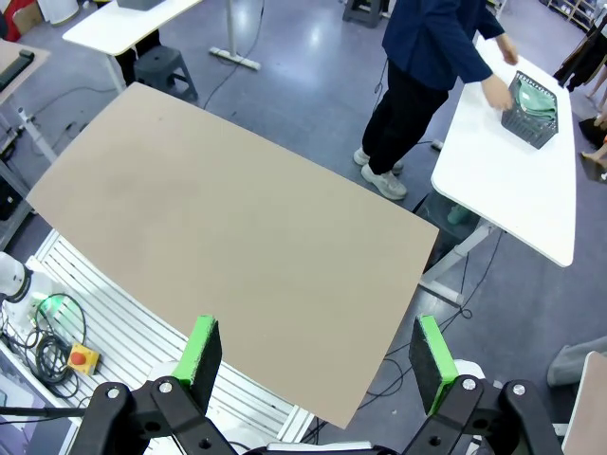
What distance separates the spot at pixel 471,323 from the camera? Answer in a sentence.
That's 1720 mm.
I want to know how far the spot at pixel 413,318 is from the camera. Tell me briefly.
Depth: 1720 mm.
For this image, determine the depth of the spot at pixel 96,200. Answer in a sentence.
The camera is 898 mm from the spot at pixel 96,200.
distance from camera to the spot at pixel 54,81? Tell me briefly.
Roughly 2352 mm from the viewpoint.
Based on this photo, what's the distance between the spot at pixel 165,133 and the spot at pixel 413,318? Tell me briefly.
Around 1457 mm, point to point.
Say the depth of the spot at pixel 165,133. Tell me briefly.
1015 mm, roughly.
